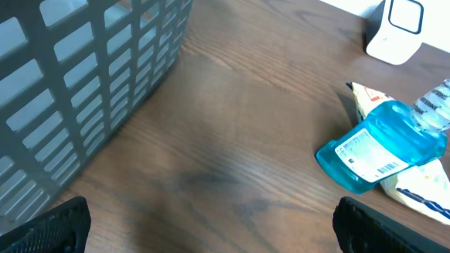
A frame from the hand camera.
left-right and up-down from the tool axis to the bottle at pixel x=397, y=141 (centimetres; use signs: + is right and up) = [19, -6]
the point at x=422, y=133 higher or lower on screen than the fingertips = higher
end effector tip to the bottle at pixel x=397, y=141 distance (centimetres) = 25
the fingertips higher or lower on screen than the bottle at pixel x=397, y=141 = lower
